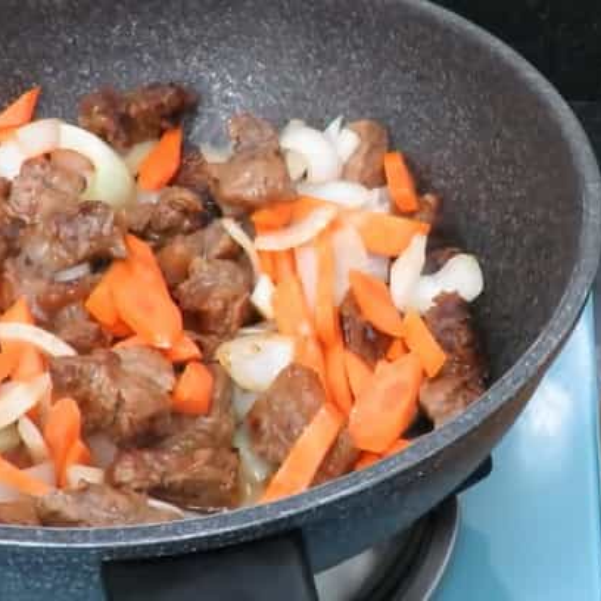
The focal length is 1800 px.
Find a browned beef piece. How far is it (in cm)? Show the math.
Location: (97, 507)
Opposite edges: (36, 505), (180, 516)
Apparent size = sqrt((180 - 36)**2 + (516 - 505)**2) = 144 px
Real size ~ 5.2 cm
Distance = focal length * real size / apparent size = 1800 * 5.2 / 144 = 65.0 cm
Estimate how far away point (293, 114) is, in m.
0.85
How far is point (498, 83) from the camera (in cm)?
74.2
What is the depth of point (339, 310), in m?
0.76
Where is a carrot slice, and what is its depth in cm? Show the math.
Location: (305, 455)
Opposite edges: (268, 501), (338, 410)
Apparent size = sqrt((338 - 268)**2 + (501 - 410)**2) = 115 px
Real size ~ 4.4 cm
Distance = focal length * real size / apparent size = 1800 * 4.4 / 115 = 68.9 cm
